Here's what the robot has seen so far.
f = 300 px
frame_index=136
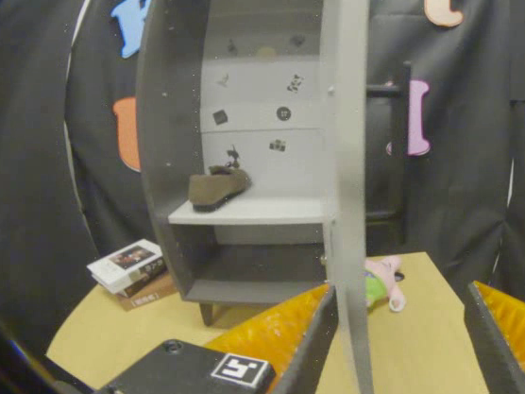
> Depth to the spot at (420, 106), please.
91.7 centimetres.
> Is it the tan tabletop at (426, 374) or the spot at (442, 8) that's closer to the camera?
The tan tabletop at (426, 374).
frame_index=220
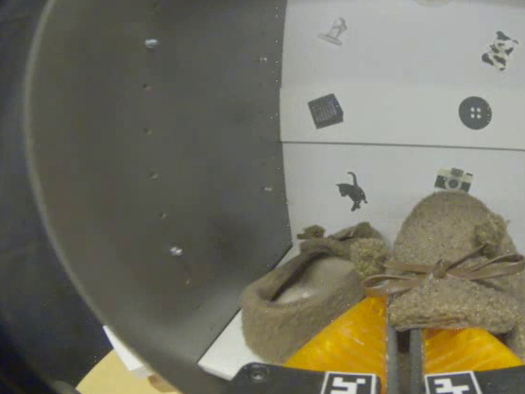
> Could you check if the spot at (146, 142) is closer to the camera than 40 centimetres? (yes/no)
Yes.
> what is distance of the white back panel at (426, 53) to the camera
25.1 centimetres.
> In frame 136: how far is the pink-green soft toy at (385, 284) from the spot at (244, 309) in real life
40.5 centimetres.
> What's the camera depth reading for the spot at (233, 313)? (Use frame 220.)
27.8 centimetres.
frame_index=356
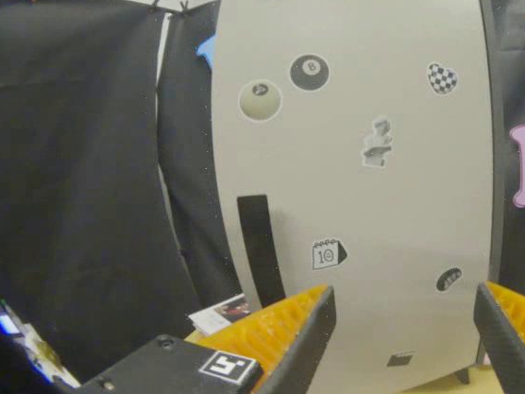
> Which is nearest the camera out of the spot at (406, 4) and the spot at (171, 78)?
The spot at (406, 4).
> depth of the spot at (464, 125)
31.6 centimetres.
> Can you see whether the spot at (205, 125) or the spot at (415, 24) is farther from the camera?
The spot at (205, 125).
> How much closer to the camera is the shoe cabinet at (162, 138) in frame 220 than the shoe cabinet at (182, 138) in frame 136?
52.4 centimetres.
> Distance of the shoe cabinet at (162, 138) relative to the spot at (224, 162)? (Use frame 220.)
7.7 centimetres.
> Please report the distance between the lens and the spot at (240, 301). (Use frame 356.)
91.9 centimetres.
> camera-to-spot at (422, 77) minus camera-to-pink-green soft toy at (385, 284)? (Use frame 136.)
15.2 centimetres.
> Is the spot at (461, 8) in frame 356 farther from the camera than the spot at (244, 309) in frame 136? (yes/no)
No.
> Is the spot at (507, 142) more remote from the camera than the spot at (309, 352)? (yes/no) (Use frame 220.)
Yes.
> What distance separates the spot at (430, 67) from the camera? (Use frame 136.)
85.9 centimetres.
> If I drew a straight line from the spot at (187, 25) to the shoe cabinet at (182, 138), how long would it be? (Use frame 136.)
31.4 centimetres.
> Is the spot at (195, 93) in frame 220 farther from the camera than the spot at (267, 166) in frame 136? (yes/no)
No.
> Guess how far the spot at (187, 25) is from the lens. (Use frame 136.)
62.8 centimetres.
